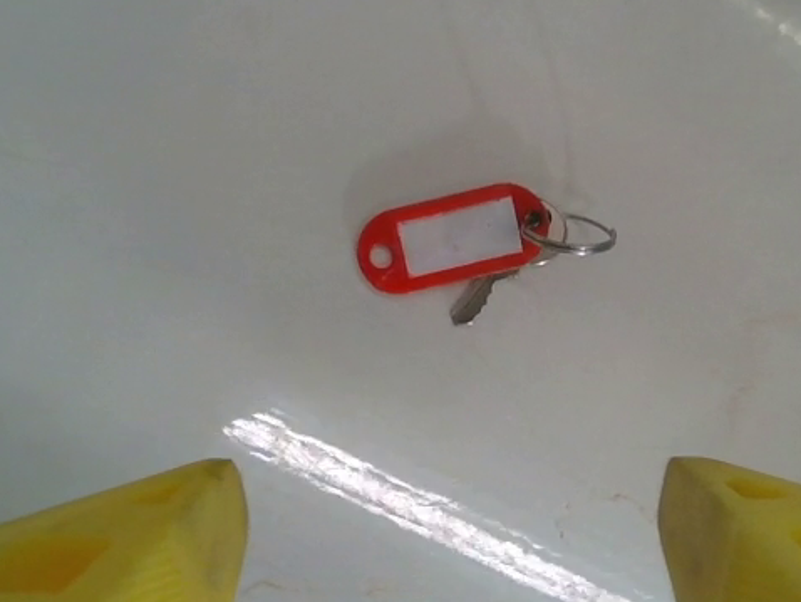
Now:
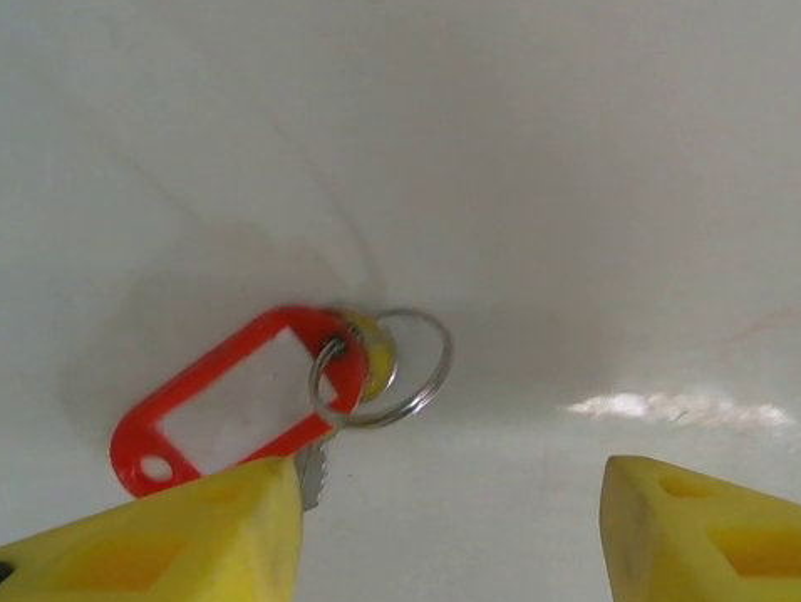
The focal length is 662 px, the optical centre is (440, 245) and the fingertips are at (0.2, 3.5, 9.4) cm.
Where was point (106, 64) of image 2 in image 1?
[479, 7]
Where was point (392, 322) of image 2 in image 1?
[573, 223]
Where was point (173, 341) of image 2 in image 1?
[435, 179]
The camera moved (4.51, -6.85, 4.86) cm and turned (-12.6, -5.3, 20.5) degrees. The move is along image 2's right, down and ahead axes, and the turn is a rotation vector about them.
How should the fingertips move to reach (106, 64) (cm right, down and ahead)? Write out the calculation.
In image 1: (479, 7)
Lens distortion: small
Without the rotation = (479, 7) rotated by (12.6, 5.3, -20.5) degrees = (423, -183)
Disparity in x = 423 - 106 = 317 px
Pixels from centre = 423 - 440 = -17 px
Depth = (focal length * move right - pixels from centre * move ahead) / disparity = (662 * 4.51 - (-17) * 4.86) / 317 = (2985.62 - (-82.62)) / 317 = 3068.24 / 317 = 9.7 cm
Right of the camera = (x - centre x) * depth / focal length = (106 - 440) * 9.7 / 662 = -4.9 cm
Down from the camera = (y - centre y) * depth / focal length = (64 - 245) * 9.7 / 662 = -2.7 cm
Offset = (right, down, depth) - fingertips = (-4.9, -2.7, 9.7) - (0.2, 3.5, 9.4) = (-5.1, -6.2, 0.3) cm
Between the fingers? no
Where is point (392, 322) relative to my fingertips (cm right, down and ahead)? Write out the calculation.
In image 1: (573, 223)
Lens distortion: small
Without the rotation = (573, 223) rotated by (12.6, 5.3, -20.5) degrees = (600, 14)
Disparity in y = 14 - 322 = -308 px
Pixels from centre = 14 - 245 = -231 px
Depth = (focal length * move down - pixels from centre * move ahead) / disparity = (662 * (-6.85) - (-231) * 4.86) / (-308) = (-4534.7 - (-1122.66)) / (-308) = -3412.04 / (-308) = 11.1 cm
Right of the camera = (x - centre x) * depth / focal length = (392 - 440) * 11.1 / 662 = -0.8 cm
Down from the camera = (y - centre y) * depth / focal length = (322 - 245) * 11.1 / 662 = 1.3 cm
Offset = (right, down, depth) - fingertips = (-0.8, 1.3, 11.1) - (0.2, 3.5, 9.4) = (-1.0, -2.2, 1.7) cm
Between the fingers? no
